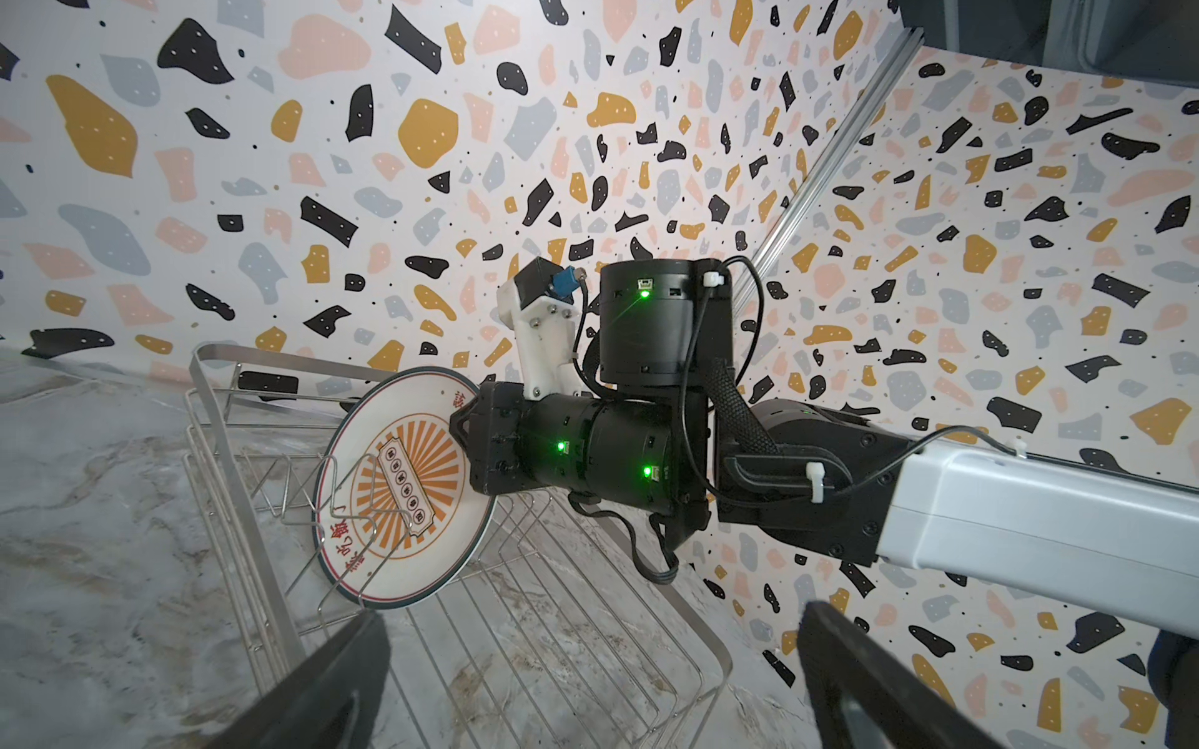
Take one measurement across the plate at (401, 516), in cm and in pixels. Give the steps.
Physical size ~ 18.0 cm
Edge pixels: (382, 383), (417, 601)
Size in the image = sqrt((417 - 382)**2 + (601 - 383)**2) = 221 px
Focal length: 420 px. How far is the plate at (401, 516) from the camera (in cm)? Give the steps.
Distance = focal length * physical size / size in the image = 420 * 18.0 / 221 = 34.2 cm
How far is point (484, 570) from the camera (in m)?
0.452
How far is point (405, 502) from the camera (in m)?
0.345
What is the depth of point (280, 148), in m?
0.394
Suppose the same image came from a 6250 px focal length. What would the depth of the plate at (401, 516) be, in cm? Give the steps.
Distance = focal length * physical size / size in the image = 6250 * 18.0 / 221 = 509.0 cm
